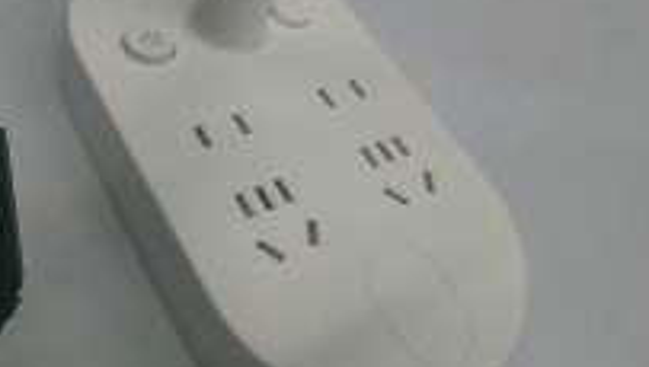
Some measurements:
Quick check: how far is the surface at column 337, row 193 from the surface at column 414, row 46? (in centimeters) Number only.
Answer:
11.8
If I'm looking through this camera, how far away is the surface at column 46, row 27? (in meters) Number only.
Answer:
0.234
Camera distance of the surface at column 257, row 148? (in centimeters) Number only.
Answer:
19.6
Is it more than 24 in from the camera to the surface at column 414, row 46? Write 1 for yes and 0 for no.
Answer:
0
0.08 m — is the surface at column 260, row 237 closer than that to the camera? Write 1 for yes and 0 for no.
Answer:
0
